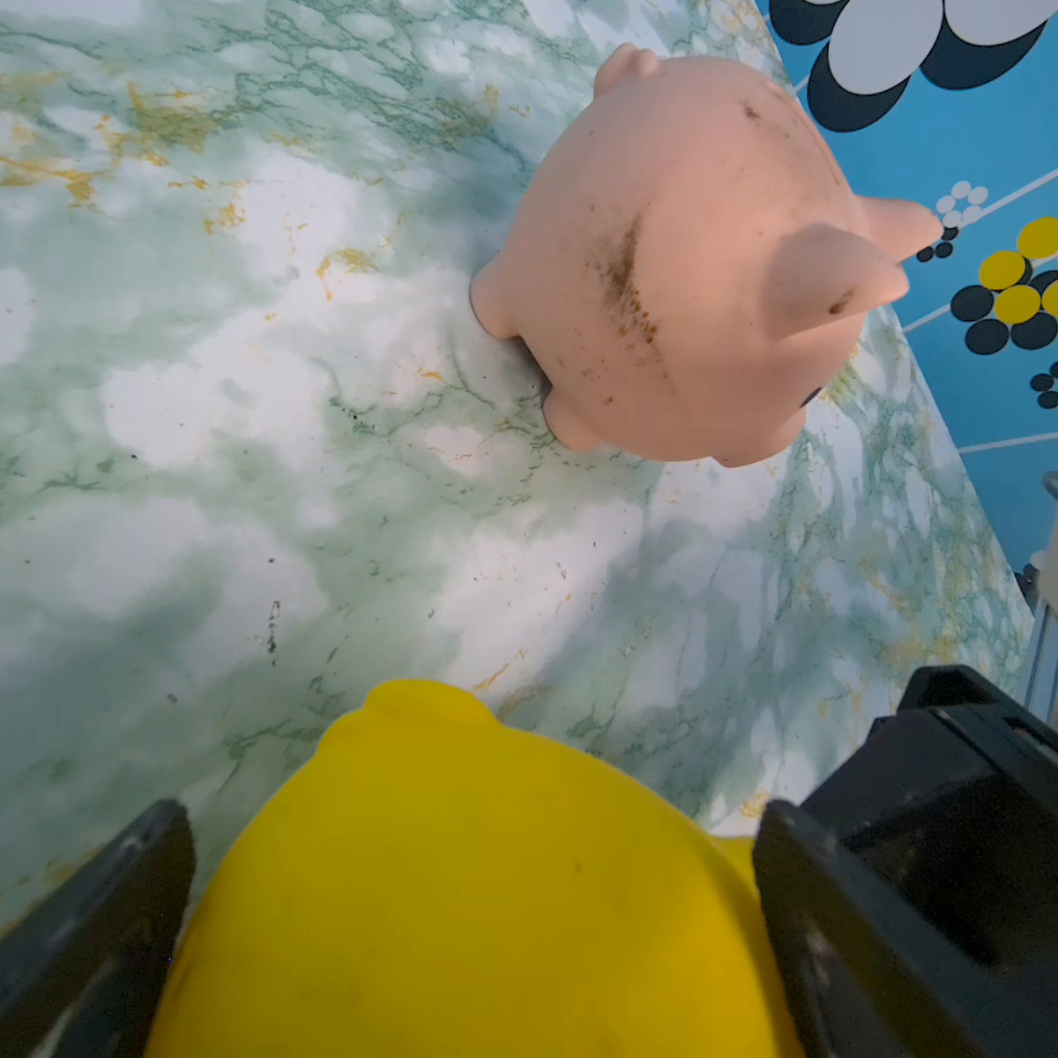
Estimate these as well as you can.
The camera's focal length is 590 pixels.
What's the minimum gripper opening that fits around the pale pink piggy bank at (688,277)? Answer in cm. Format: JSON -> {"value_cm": 10.0}
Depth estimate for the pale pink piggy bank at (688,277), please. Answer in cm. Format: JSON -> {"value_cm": 15.4}
